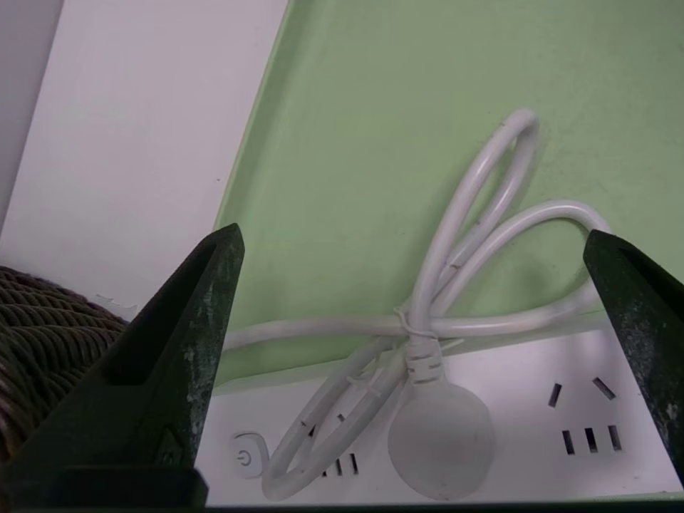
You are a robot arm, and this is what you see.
* **farthest of the point at [76, 423] and the point at [44, 249]:** point at [44, 249]
* **range to the point at [531, 329] (inches):** 5.5
* **measured depth of the point at [592, 240] (inches):** 4.5
* **the point at [332, 162] camera depth (inches):** 7.9
* **more distant: the point at [667, 305] or the point at [318, 287]:** point at [318, 287]
* **3D dist the point at [332, 162] to the point at [592, 240] (inches):** 4.6
